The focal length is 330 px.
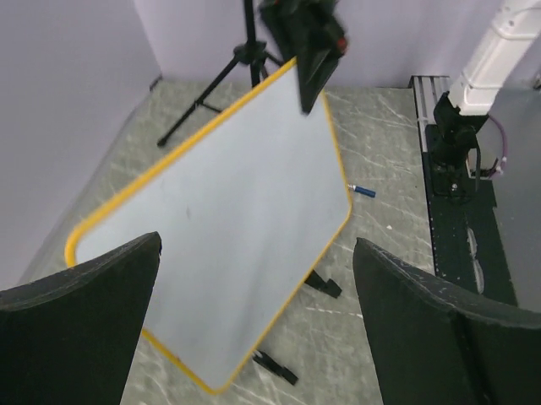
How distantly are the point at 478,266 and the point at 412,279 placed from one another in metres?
0.56

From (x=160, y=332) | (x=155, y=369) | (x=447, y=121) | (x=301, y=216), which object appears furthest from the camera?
(x=447, y=121)

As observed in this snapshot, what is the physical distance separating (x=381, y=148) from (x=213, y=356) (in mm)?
564

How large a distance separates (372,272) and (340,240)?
501mm

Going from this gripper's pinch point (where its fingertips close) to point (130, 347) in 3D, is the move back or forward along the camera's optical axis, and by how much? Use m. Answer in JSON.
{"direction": "back", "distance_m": 0.031}

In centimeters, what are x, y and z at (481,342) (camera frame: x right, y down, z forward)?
(3.9, 2.6, 6.1)

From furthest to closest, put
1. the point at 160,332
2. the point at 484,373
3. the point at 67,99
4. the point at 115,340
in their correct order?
the point at 67,99
the point at 160,332
the point at 115,340
the point at 484,373

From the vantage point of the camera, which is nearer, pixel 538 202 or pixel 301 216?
pixel 301 216

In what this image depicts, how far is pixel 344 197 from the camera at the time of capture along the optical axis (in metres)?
0.53

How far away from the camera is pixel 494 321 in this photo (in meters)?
0.06

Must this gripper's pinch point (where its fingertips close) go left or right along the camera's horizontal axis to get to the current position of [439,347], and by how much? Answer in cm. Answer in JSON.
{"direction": "right", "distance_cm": 4.5}

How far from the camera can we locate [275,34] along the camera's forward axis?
37.2 centimetres

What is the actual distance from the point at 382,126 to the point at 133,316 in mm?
758

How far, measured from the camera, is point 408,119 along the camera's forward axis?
780 millimetres

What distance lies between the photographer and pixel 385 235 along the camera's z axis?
612mm

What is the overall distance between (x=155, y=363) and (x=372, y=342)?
497 mm

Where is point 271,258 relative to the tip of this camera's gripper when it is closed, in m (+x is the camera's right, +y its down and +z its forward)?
(0.009, 0.051, 0.269)

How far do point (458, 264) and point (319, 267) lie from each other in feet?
0.78

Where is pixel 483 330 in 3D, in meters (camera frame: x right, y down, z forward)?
(0.039, 0.023, 0.060)

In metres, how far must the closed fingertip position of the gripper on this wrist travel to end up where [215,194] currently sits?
0.19

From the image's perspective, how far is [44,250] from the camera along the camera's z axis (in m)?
0.66

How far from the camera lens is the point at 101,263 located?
104 mm

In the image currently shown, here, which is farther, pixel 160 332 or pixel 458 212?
pixel 458 212

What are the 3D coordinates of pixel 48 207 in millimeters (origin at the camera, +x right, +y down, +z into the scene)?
(-451, 7, 669)

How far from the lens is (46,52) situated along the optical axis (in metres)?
0.62

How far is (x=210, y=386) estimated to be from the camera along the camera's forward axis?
0.38 metres

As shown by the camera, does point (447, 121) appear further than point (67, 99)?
No
